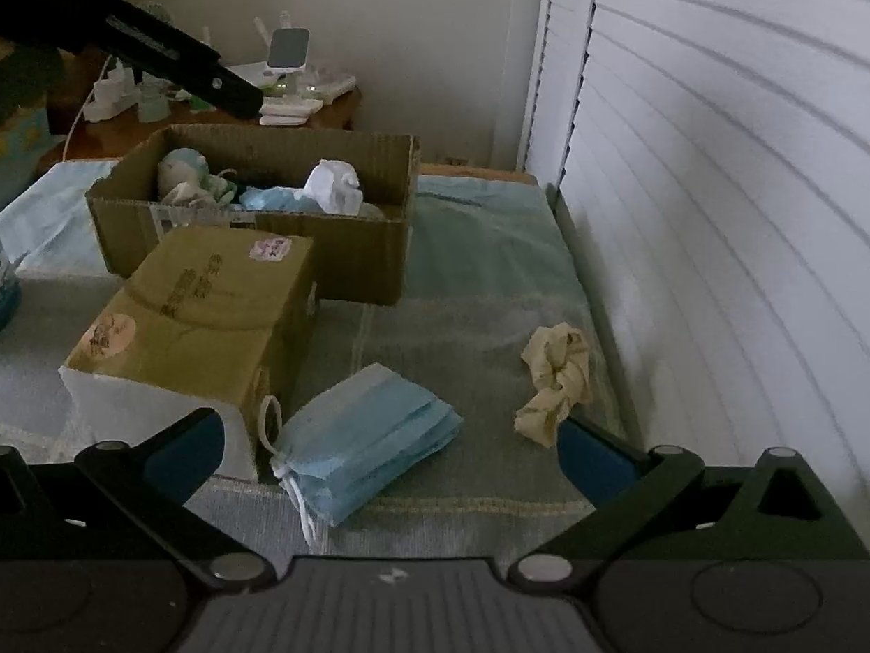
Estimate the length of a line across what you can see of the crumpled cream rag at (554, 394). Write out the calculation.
Physical span: about 6.5 cm
Edges: (549, 448), (561, 322)
Span in pixels = sqrt((561 - 549)^2 + (448 - 322)^2) = 127 px
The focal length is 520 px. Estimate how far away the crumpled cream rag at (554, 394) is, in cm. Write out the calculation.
Distance = focal length * physical span / span in pixels = 520 * 6.5 / 127 = 26.6 cm
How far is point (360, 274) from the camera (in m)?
0.325
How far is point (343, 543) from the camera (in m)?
0.207
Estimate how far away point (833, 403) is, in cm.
11.9
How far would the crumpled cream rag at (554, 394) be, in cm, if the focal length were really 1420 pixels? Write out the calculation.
Distance = focal length * physical span / span in pixels = 1420 * 6.5 / 127 = 72.7 cm
